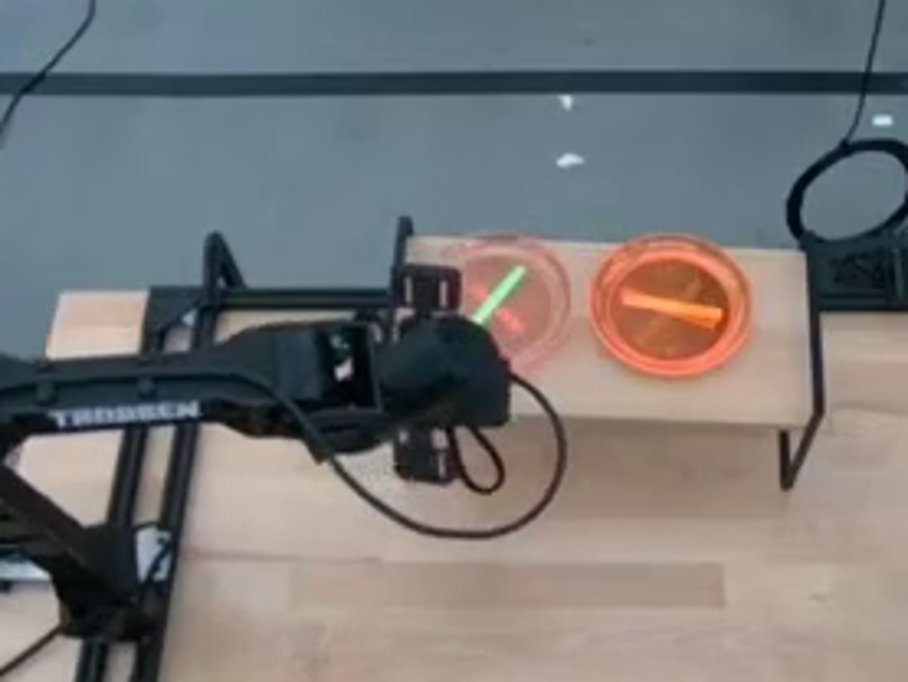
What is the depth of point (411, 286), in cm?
82.4
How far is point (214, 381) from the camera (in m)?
0.687
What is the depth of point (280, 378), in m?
0.691
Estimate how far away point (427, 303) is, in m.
0.824
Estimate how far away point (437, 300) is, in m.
0.820
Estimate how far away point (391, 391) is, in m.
0.729
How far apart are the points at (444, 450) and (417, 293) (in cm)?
13.2
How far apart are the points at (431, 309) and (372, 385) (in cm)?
12.6
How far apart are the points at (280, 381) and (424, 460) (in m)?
0.202
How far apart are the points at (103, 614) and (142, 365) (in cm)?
34.5
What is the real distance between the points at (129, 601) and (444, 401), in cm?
40.5
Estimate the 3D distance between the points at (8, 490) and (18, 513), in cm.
1.9
